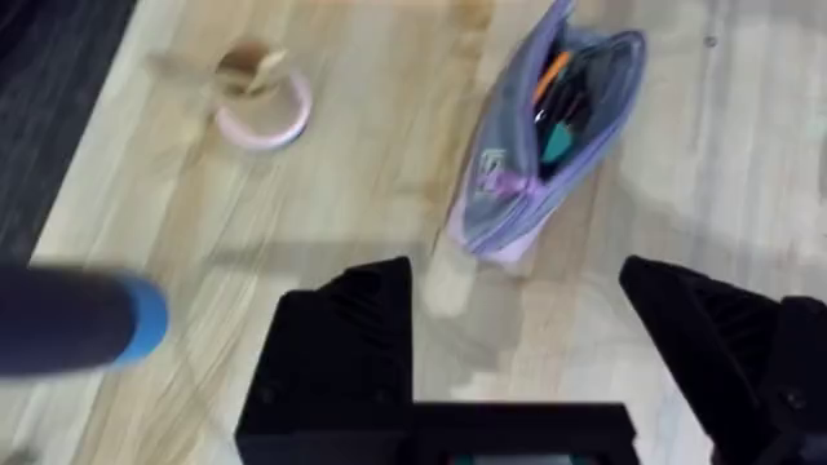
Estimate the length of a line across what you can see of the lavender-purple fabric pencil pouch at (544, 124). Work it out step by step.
Actual span: about 22.3 cm
Opposite edges: (463, 247), (604, 35)
Apparent span = sqrt((604 - 463)^2 + (247 - 35)^2) = 255 px
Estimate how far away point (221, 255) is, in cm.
39.9
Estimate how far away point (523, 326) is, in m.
0.415
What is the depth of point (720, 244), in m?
0.446
